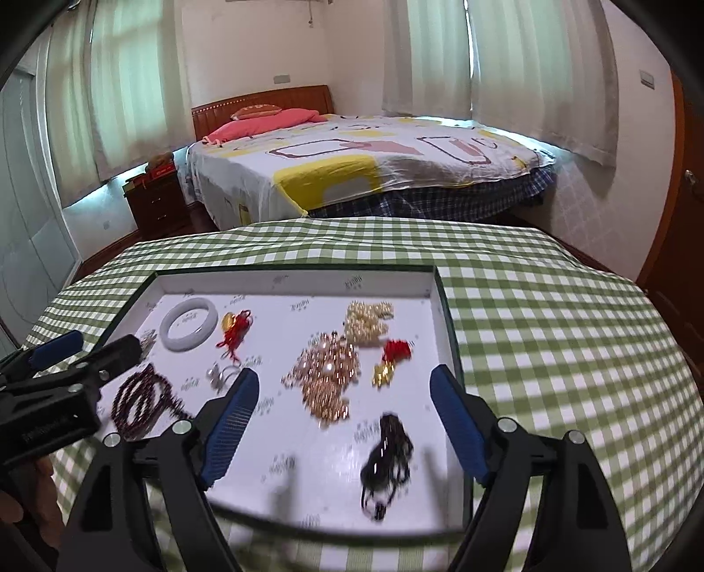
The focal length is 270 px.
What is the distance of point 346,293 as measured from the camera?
26.4cm

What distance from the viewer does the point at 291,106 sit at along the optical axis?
81.14 inches

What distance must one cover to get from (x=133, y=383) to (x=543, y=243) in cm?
59.4

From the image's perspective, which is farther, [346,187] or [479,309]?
[346,187]

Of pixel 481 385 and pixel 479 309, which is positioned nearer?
pixel 481 385

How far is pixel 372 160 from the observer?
494 millimetres

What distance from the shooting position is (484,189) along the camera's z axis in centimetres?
74.1

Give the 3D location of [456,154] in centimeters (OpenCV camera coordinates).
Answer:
(36.3, -47.5, 71.4)

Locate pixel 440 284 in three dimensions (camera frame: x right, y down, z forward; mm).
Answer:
(83, -15, 217)

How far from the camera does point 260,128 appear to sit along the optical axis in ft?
5.274

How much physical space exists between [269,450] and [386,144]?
0.748m

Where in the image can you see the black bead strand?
(387, 462)

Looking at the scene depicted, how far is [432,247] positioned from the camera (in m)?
0.358

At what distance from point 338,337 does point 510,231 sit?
38.3 cm

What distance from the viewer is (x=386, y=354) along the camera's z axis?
20.2 cm

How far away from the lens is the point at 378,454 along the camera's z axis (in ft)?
0.445

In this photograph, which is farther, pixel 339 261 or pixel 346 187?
pixel 346 187

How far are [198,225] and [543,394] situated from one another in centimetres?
220.0
